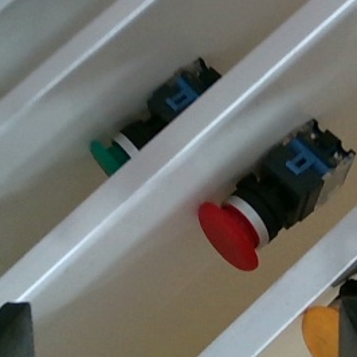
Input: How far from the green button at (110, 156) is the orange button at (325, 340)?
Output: roughly 13.5 centimetres
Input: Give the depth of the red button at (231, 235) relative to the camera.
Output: roughly 23.8 centimetres
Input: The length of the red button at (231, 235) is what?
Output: roughly 3.8 centimetres
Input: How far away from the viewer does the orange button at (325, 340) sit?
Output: roughly 22.9 centimetres
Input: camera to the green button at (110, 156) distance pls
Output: roughly 26.7 centimetres
